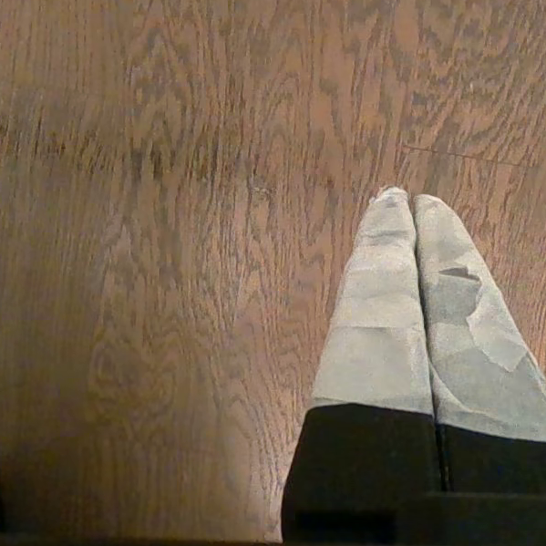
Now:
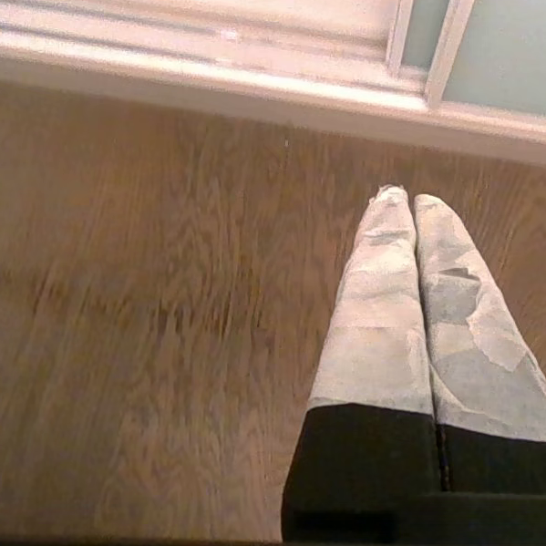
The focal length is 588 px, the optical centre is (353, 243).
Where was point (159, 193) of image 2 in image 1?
out of view
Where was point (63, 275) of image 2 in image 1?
[4, 104]
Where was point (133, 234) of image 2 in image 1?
[85, 48]
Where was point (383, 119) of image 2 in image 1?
out of view
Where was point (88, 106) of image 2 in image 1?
out of view
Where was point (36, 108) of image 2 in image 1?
out of view
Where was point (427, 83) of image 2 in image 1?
out of view
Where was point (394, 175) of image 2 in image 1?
out of view
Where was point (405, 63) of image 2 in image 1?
out of view
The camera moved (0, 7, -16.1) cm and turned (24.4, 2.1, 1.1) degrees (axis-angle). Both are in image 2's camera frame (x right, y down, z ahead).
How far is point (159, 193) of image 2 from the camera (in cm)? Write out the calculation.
Match in image 1: out of view, so can't triangulate
Depth by eye ≈ 72.7 cm
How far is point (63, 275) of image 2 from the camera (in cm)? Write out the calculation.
Match in image 1: (4, 104)
Lens distortion: small
Corrected for the turn = (4, 104) rotated by (-24.4, -2.1, -1.1) degrees = (-24, 365)
Parallax in y = 365 - 275 = 90 px
Pixels from centre = 365 - 243 = 122 px
Depth = (focal length * move down - pixels from centre * move ahead) / parallax = (588 * 7 - 122 * (-16.1)) / 90 = (4116 - (-1964.2)) / 90 = 6080.2 / 90 = 67.6 cm
